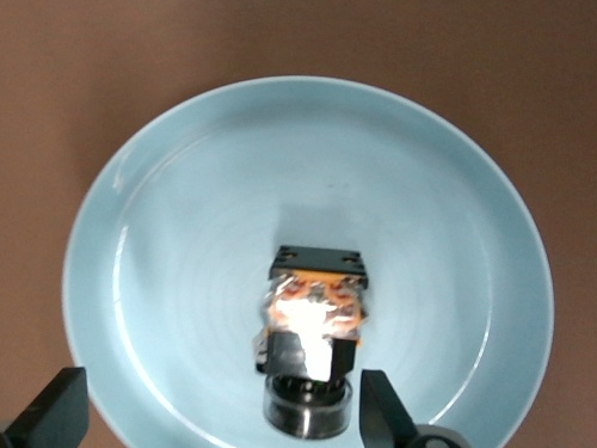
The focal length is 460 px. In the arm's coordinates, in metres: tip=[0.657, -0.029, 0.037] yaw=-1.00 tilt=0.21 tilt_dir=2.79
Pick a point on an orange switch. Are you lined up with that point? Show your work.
Orange switch: at (317, 313)
Where the gripper would land: (243, 346)
Error right in the image ≈ 0.031 m
Error up in the image ≈ 0.028 m
Image right, in the arm's axes = (cos(yaw), sin(yaw)) = (cos(-1.00), sin(-1.00)) = (0.540, -0.841)
Image up, in the arm's axes = (-sin(yaw), cos(yaw)) = (0.841, 0.540)
Move = error right × image right + error up × image up = 0.031 × (0.540, -0.841) + 0.028 × (0.841, 0.540) = (0.040, -0.011) m
Goal = tip + move = (0.657, -0.029) + (0.040, -0.011) = (0.697, -0.040) m
Length of the move = √(0.040² + (-0.011)²) = 0.041 m
Lined up (within 0.02 m)? 0.041 ≥ 0.02, so no
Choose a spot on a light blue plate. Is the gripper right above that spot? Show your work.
Light blue plate: at (178, 227)
Where the gripper would land: (243, 346)
Error right in the image ≈ -0.026 m
Error up in the image ≈ 0.052 m
Image right, in the arm's axes = (cos(yaw), sin(yaw)) = (cos(-1.00), sin(-1.00)) = (0.540, -0.841)
Image up, in the arm's axes = (-sin(yaw), cos(yaw)) = (0.841, 0.540)
Move = error right × image right + error up × image up = -0.026 × (0.540, -0.841) + 0.052 × (0.841, 0.540) = (0.030, 0.050) m
Goal = tip + move = (0.657, -0.029) + (0.030, 0.050) = (0.687, 0.021) m
Length of the move = √(0.030² + 0.050²) = 0.058 m
Lined up (within 0.02 m)? 0.058 ≥ 0.02, so no
